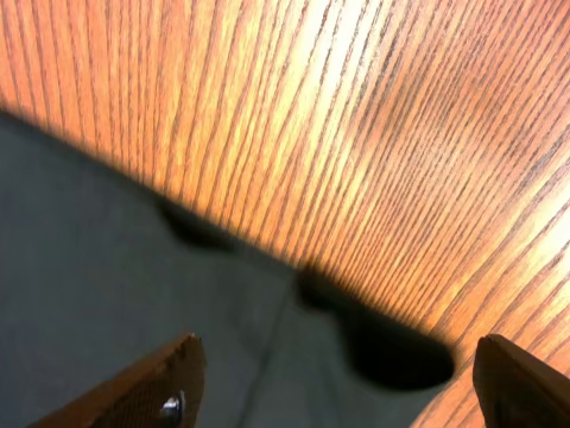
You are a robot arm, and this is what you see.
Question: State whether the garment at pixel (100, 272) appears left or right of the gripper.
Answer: left

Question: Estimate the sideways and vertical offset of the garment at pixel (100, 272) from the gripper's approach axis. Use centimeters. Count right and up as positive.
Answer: -16.4, -7.5

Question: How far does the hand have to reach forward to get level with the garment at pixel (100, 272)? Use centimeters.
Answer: 14.7

